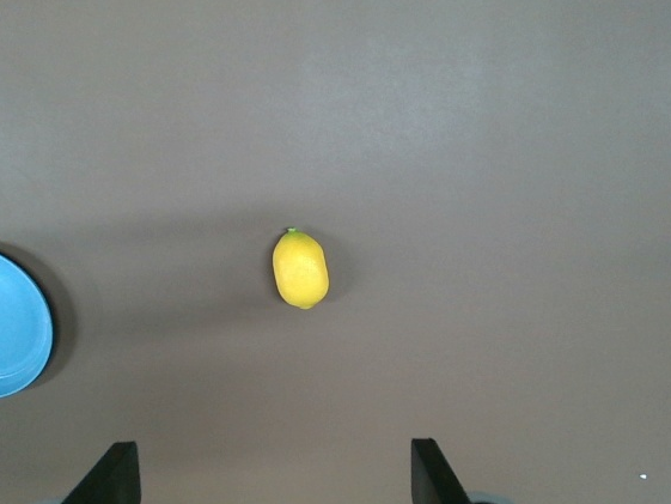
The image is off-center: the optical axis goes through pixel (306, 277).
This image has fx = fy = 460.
**Relative to the camera, what is the 3D location of the lemon? Give three values in centimetres along the axes x right, y down, z forward.**
(-0.8, -1.2, 50.1)

